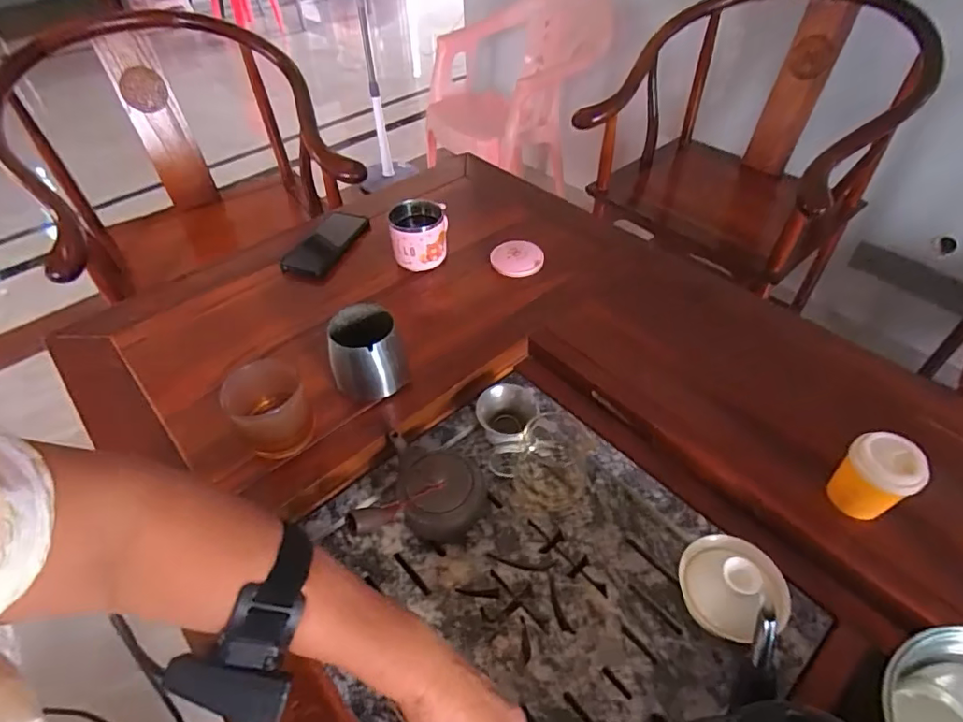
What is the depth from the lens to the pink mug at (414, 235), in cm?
78.5
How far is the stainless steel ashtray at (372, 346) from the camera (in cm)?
61.7
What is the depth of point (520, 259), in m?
0.78
